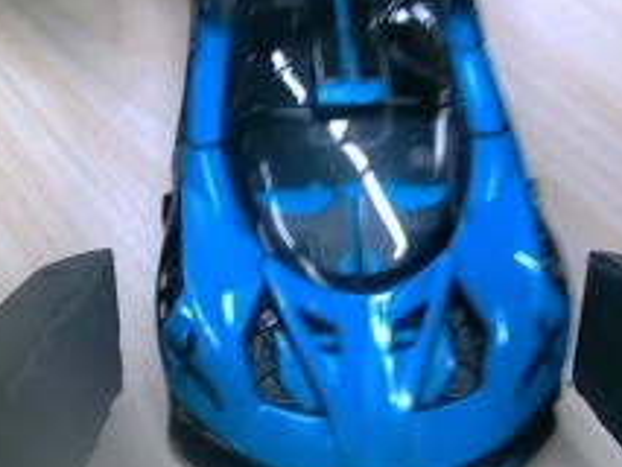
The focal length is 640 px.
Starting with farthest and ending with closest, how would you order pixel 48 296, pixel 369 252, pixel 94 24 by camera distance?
1. pixel 94 24
2. pixel 369 252
3. pixel 48 296

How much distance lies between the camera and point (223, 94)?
11.8 centimetres

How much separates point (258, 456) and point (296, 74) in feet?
0.214

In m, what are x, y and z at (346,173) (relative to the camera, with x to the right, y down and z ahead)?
(0.006, -0.010, 0.106)

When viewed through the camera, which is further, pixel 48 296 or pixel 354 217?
pixel 354 217

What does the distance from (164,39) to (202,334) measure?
0.098 meters

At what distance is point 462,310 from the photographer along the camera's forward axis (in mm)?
100

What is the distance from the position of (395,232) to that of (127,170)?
0.233 feet

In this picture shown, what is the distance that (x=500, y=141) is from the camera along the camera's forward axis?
0.113 meters

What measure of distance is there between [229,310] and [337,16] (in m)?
0.060

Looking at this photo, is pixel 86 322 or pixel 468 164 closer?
pixel 86 322

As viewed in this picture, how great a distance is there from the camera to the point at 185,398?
100mm

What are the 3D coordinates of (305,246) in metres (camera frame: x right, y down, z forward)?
(-0.001, 0.002, 0.103)

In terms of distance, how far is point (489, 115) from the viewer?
11.6cm

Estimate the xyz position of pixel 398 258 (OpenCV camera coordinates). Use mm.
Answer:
(14, 4, 102)

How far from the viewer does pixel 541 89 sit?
15.8cm

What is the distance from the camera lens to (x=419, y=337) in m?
0.097

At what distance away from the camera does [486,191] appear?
0.354 feet

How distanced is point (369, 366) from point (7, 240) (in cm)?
8.6

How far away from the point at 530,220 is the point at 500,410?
0.101 ft

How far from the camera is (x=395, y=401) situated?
9.4 centimetres

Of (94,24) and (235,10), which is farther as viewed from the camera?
(94,24)

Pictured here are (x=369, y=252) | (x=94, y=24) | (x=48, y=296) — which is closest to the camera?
(x=48, y=296)
